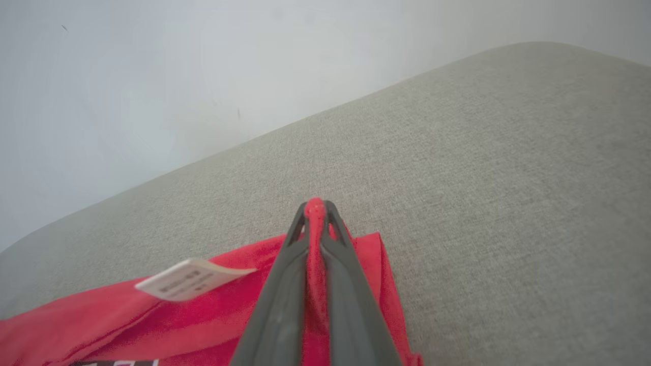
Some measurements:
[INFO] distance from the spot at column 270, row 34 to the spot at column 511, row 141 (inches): 16.0
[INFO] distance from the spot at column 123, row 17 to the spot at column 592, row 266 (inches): 24.6
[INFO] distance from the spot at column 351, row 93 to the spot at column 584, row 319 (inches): 18.3
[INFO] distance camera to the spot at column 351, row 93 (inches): 18.8
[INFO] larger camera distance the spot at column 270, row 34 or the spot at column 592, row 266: spot at column 270, row 34
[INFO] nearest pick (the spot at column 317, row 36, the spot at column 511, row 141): spot at column 511, row 141
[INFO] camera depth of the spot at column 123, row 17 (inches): 15.1
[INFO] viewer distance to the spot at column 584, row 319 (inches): 3.8
